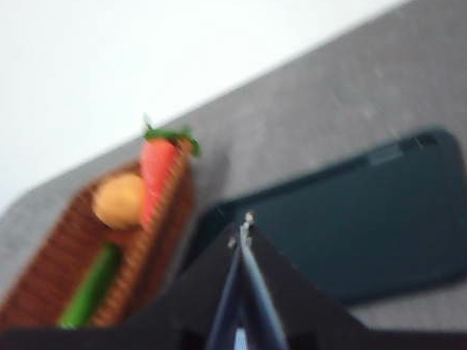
Question: Ignoring the half of the frame that the pepper at (x=90, y=289) is missing from, which half remains to look at, right or left?
Answer: left

Question: During a left-to-right gripper sweep in the camera's view, is the pepper at (x=90, y=289) reached after or before the gripper's present spot?
Answer: before

Question: To move the tray at (x=370, y=221) closer to the middle of the picture, which way would it have to go, right or left?
Answer: left

